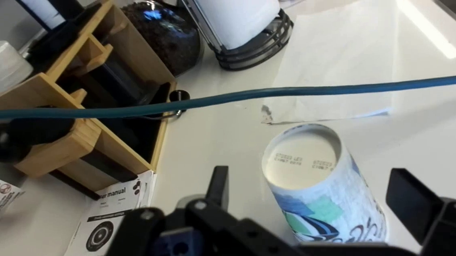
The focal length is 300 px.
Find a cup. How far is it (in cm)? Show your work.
Pixel: (327, 202)
Edges: (283, 214), (360, 172)
Apparent size = √((360 - 283)² + (214 - 172)²) = 88 px
Physical size ≈ 6.4 cm
Distance = focal length · physical size / apparent size = 300 · 6.4 / 88 = 21.8 cm
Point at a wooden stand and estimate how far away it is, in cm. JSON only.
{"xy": [66, 156], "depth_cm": 36.4}
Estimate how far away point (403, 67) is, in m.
0.382
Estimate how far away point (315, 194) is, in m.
0.194
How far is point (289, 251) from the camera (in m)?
0.083
